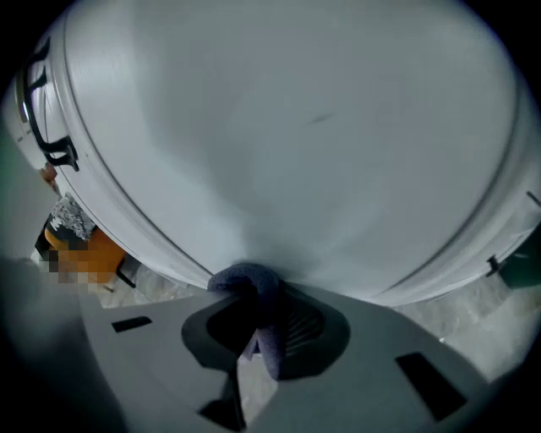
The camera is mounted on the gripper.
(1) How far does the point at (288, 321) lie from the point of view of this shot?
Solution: The depth is 3.2 in.
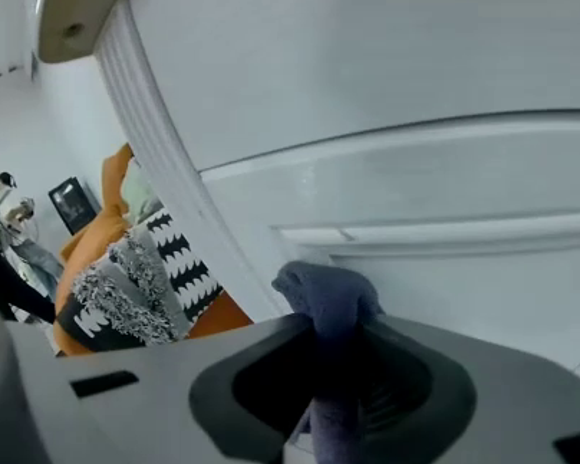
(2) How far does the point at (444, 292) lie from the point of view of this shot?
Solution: The depth is 3.1 in.
